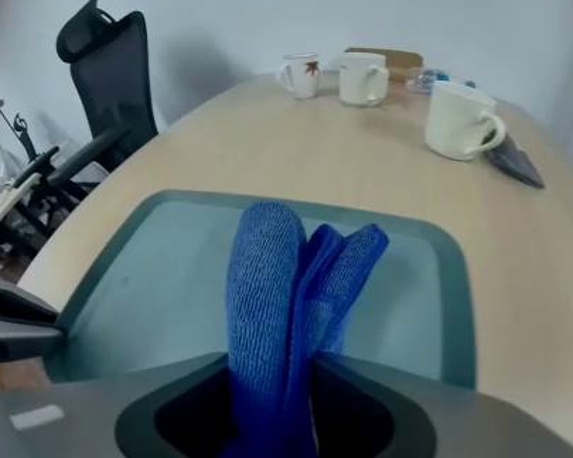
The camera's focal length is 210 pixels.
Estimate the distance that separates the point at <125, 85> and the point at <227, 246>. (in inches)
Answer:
30.9 inches.
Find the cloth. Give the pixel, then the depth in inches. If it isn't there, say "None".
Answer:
<280, 291>, 3.5 inches
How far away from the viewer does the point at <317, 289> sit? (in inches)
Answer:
3.7 inches.
